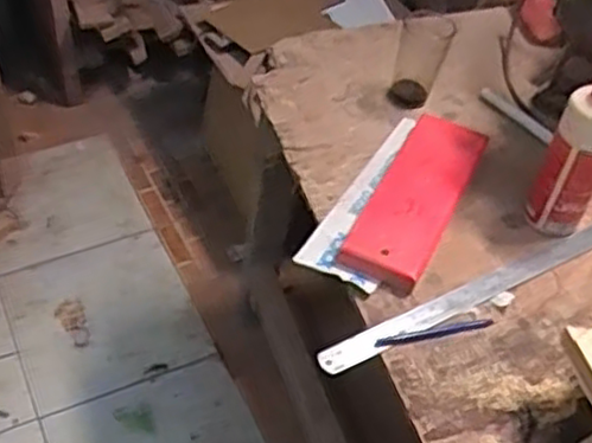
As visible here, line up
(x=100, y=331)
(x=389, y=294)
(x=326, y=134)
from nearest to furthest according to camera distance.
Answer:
1. (x=389, y=294)
2. (x=326, y=134)
3. (x=100, y=331)

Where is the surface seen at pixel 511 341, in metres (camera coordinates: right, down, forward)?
(0.229, 0.130, 0.889)

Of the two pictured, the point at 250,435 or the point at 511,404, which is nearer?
the point at 511,404

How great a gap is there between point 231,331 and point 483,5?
832 mm

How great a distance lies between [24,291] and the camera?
1.708 m

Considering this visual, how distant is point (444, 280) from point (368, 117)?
29.7 centimetres

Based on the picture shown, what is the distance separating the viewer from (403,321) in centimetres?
89.0

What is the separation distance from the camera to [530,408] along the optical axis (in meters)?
0.835

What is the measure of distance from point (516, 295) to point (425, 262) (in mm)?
105

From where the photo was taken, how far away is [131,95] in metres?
2.234

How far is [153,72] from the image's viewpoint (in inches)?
86.65

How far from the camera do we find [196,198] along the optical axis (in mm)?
1948

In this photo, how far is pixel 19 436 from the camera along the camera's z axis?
148.1cm

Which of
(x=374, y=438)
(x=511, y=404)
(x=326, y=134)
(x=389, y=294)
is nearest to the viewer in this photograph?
(x=511, y=404)

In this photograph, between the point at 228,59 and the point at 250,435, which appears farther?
the point at 228,59

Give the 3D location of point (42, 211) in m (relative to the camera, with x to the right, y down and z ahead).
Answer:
(-0.622, -0.024, 1.860)

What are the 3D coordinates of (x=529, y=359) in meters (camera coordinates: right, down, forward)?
(0.243, 0.146, 0.874)

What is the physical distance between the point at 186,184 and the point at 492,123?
1.004 meters

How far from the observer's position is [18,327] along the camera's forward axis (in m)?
1.643

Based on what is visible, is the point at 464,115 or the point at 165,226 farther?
the point at 165,226

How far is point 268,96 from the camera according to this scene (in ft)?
3.692

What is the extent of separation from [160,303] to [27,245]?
13.99 inches

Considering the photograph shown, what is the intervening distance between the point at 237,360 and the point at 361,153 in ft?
2.205
